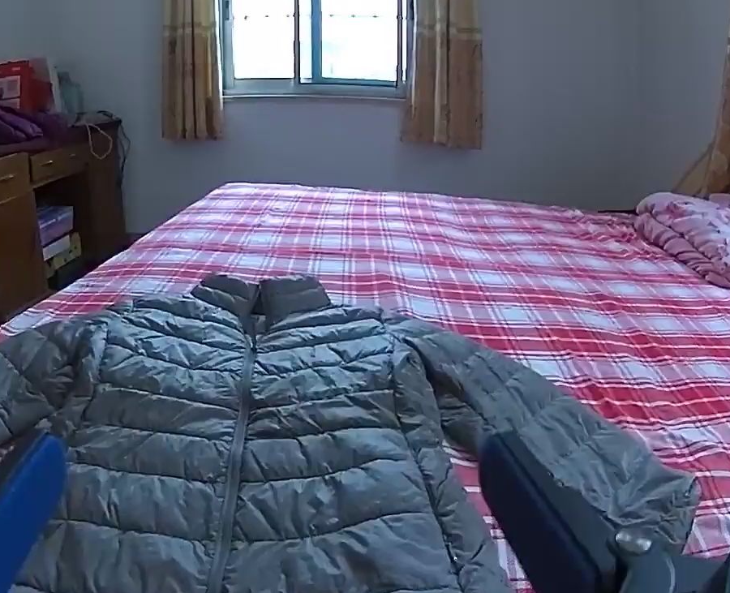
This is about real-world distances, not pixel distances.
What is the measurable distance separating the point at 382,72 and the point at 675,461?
2.33m

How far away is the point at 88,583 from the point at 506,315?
0.72 metres

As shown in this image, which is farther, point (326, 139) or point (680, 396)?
point (326, 139)

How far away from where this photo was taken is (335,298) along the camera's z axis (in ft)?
2.78

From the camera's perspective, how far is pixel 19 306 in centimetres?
168.5

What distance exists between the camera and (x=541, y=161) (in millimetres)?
2363

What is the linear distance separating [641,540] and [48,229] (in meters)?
2.34

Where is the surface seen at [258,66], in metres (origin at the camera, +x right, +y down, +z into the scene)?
(-0.519, -1.213, 2.367)

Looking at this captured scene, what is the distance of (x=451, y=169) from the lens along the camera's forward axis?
2.42 m

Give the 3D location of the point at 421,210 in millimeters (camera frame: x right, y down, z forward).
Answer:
(173, -255, 1475)

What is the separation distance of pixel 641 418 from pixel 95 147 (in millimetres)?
2473

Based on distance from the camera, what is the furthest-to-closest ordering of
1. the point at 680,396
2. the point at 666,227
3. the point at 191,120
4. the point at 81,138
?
the point at 191,120, the point at 81,138, the point at 666,227, the point at 680,396

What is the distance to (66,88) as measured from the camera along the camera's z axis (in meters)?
2.17

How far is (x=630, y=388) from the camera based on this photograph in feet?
2.05

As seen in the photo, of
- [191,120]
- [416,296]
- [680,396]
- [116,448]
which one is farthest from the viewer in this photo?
[191,120]

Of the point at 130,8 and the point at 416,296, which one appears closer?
the point at 416,296

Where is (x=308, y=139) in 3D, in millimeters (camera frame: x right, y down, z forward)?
(-267, -793, 2412)

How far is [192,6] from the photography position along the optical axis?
6.791 ft

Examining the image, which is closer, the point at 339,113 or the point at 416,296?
the point at 416,296

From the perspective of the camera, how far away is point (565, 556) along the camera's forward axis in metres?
0.08

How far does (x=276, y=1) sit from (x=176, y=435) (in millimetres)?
2453

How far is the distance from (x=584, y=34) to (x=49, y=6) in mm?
2953

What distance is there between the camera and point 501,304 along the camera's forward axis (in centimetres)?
86.2
